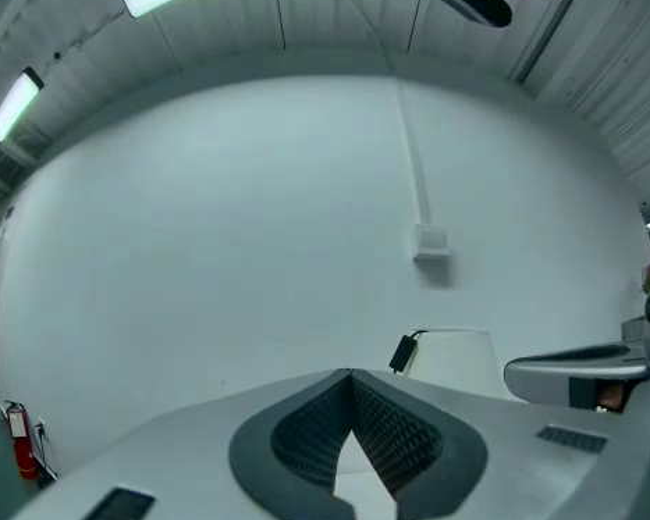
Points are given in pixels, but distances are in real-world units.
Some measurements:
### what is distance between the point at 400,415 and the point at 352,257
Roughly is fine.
Approximately 48cm

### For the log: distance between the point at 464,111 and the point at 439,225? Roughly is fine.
Approximately 69cm

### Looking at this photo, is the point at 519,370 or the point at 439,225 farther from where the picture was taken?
The point at 439,225

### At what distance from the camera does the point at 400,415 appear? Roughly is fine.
Approximately 6cm

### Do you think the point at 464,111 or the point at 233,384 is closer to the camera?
The point at 233,384

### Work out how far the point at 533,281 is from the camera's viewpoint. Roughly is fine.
Approximately 47cm

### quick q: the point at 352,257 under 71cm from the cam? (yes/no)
Yes

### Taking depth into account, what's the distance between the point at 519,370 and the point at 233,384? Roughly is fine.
Approximately 57cm

